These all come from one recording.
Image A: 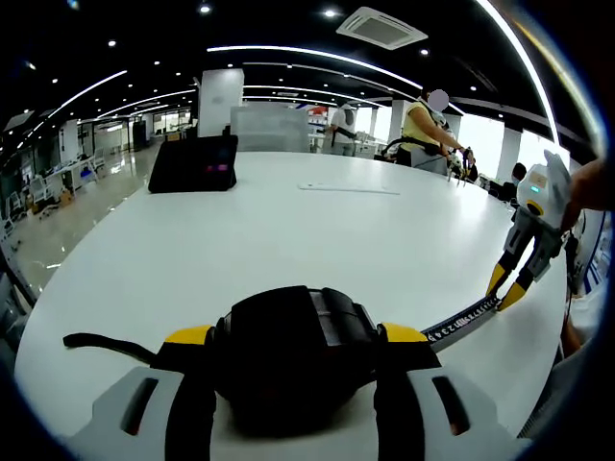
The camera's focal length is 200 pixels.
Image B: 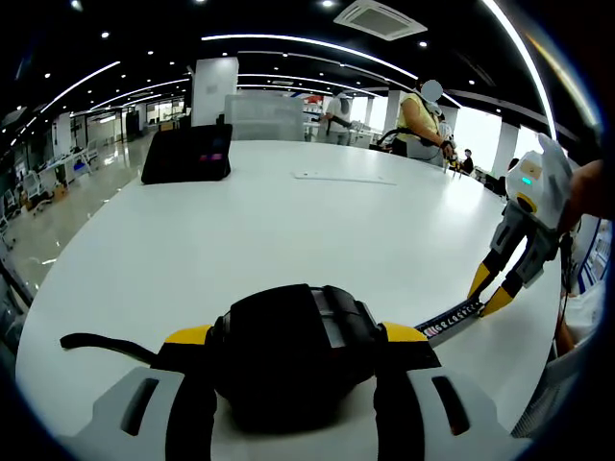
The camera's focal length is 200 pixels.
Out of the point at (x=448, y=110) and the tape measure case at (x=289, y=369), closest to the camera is the tape measure case at (x=289, y=369).
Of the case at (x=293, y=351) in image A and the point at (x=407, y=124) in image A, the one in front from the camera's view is the case at (x=293, y=351) in image A.
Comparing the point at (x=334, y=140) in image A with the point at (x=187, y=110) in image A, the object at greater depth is the point at (x=187, y=110) in image A.
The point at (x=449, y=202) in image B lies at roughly 52.9 centimetres from the camera.
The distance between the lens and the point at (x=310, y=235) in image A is 30.2 centimetres.
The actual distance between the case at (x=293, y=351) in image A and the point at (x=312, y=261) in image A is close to 18.5 centimetres.
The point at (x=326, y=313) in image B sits 7.3 centimetres from the camera.
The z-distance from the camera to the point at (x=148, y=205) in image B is 30.8 centimetres.
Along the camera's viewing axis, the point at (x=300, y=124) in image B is 108.1 centimetres out.
